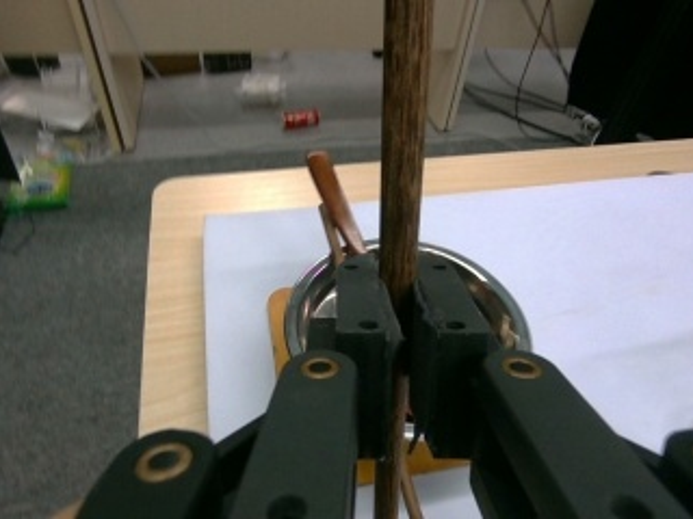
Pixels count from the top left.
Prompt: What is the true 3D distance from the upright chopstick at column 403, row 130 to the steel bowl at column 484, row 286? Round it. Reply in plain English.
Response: I'd say 0.2 metres.

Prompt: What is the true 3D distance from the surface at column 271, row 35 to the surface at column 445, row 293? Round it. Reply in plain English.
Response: I'd say 1.6 metres.

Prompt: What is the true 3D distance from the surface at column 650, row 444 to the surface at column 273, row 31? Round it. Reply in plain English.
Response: I'd say 1.5 metres.

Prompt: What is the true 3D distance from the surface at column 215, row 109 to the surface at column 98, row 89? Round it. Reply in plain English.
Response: I'd say 0.5 metres.

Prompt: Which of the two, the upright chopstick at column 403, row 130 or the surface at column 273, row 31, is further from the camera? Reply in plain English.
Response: The surface at column 273, row 31 lies farther out.

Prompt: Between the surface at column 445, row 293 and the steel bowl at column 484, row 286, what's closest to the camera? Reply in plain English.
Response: I'd say the surface at column 445, row 293.

